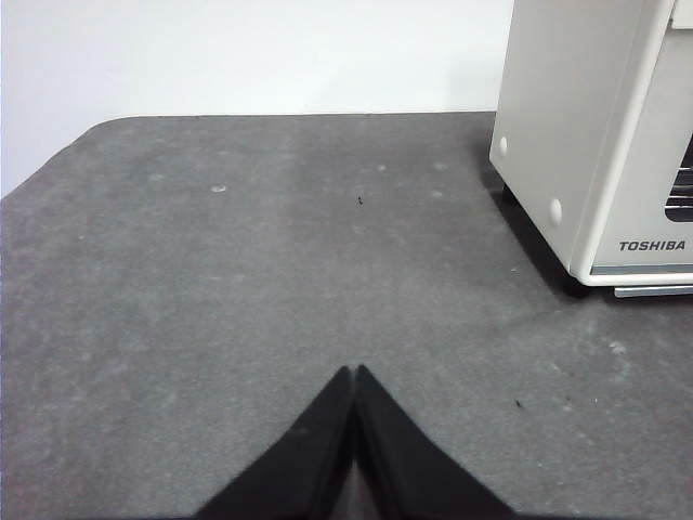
Estimate the real-world distance between point 325,78 and point 593,300. Answer in a sentence. -> They're about 493 mm apart.
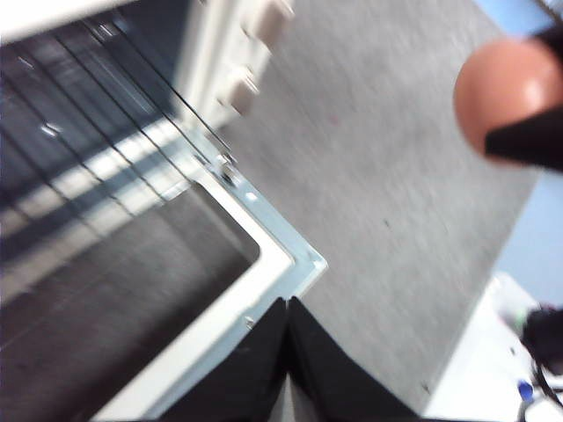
Estimate the real-world distance between point 413,21 and point 450,303. Answer in a sentence. -> They're about 442 mm apart.
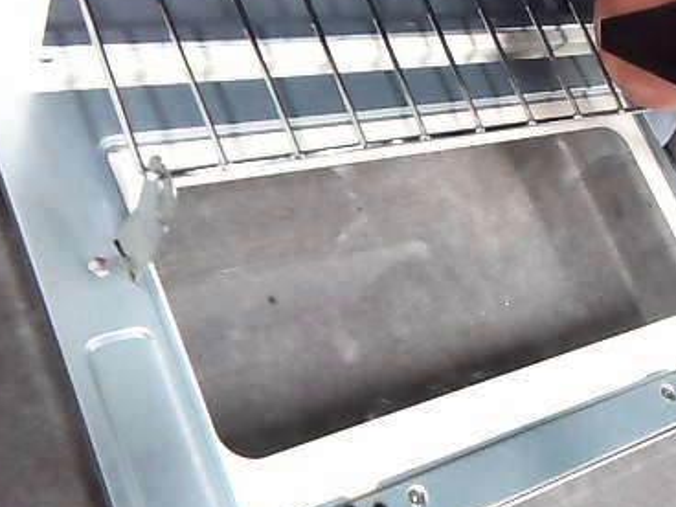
Estimate the real-world distance between point 131,289 and point 592,215. Answer in a sentence. -> They're about 241 mm apart.
